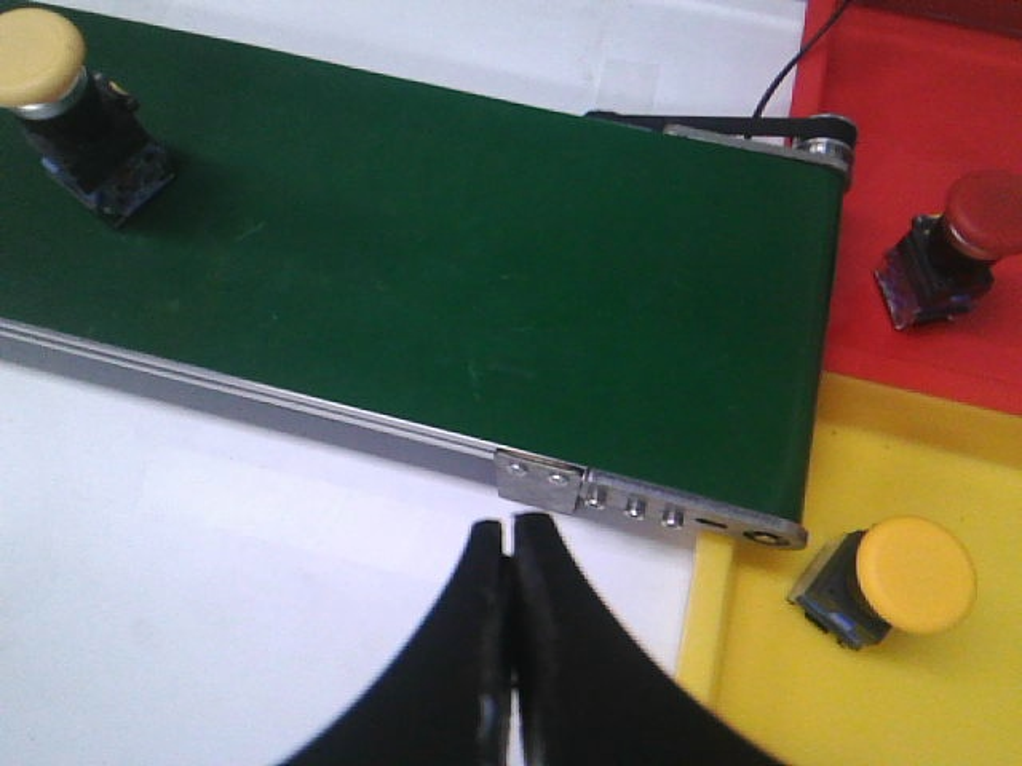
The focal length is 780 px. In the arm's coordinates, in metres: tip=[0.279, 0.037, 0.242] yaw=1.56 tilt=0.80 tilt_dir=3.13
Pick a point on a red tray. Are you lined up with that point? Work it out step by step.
Red tray: pixel (931, 88)
Where the gripper would land, going straight down: (523, 680)
Offset right in the picture ≈ 0.227 m
Offset up in the picture ≈ 0.293 m
Picture right, in the arm's axes = (cos(yaw), sin(yaw)) = (cos(1.56), sin(1.56)) = (0.011, 1.000)
Picture up, in the arm's axes = (-sin(yaw), cos(yaw)) = (-1.000, 0.011)
Move = offset right × picture right + offset up × picture up = 0.227 × (0.011, 1.000) + 0.293 × (-1.000, 0.011) = (-0.291, 0.230) m
Goal = tip + move = (0.279, 0.037) + (-0.291, 0.230) = (-0.012, 0.267) m
Distance to move = √((-0.291)² + 0.230²) = 0.371 m
Lined up (within 0.02 m)? 0.371 ≥ 0.02, so no
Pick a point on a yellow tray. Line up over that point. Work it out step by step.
Yellow tray: pixel (931, 701)
Where the gripper would land, going straight down: (523, 680)
Offset right in the picture ≈ 0.162 m
Offset up in the picture ≈ -0.009 m
Picture right, in the arm's axes = (cos(yaw), sin(yaw)) = (cos(1.56), sin(1.56)) = (0.011, 1.000)
Picture up, in the arm's axes = (-sin(yaw), cos(yaw)) = (-1.000, 0.011)
Move = offset right × picture right + offset up × picture up = 0.162 × (0.011, 1.000) + (-0.009) × (-1.000, 0.011) = (0.011, 0.162) m
Goal = tip + move = (0.279, 0.037) + (0.011, 0.162) = (0.290, 0.199) m
Distance to move = √(0.011² + 0.162²) = 0.162 m
Already lined up (within 0.02 m)? 0.162 ≥ 0.02, so no
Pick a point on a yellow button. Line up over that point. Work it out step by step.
Yellow button: pixel (914, 567)
Where the gripper would land, going straight down: (523, 680)
Offset right in the picture ≈ 0.130 m
Offset up in the picture ≈ 0.028 m
Picture right, in the arm's axes = (cos(yaw), sin(yaw)) = (cos(1.56), sin(1.56)) = (0.011, 1.000)
Picture up, in the arm's axes = (-sin(yaw), cos(yaw)) = (-1.000, 0.011)
Move = offset right × picture right + offset up × picture up = 0.130 × (0.011, 1.000) + 0.028 × (-1.000, 0.011) = (-0.027, 0.130) m
Goal = tip + move = (0.279, 0.037) + (-0.027, 0.130) = (0.252, 0.167) m
Distance to move = √((-0.027)² + 0.130²) = 0.133 m
Already lined up (within 0.02 m)? 0.133 ≥ 0.02, so no
